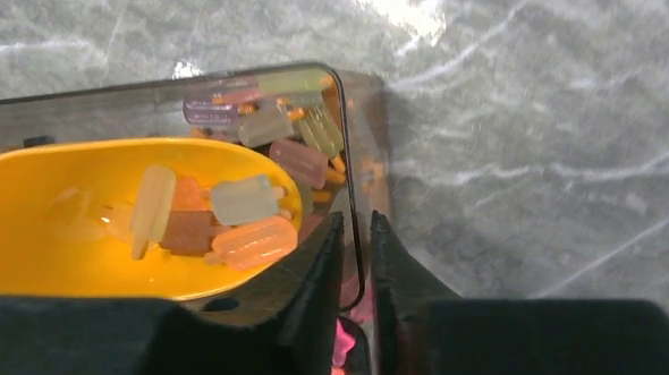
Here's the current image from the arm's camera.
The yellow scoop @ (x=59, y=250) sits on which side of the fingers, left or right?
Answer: Left
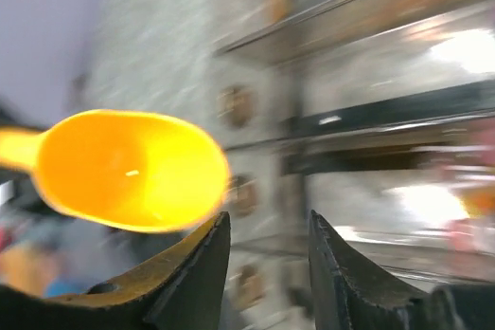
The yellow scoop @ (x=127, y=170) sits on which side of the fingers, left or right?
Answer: Left
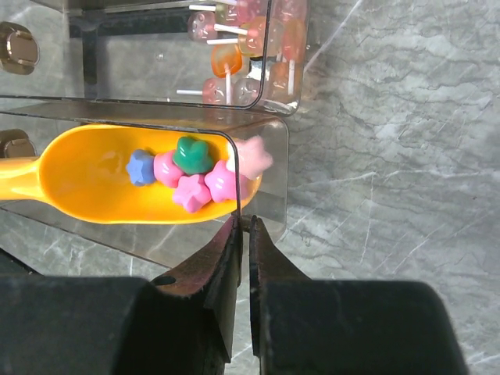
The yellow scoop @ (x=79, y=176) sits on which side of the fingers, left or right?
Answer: Left
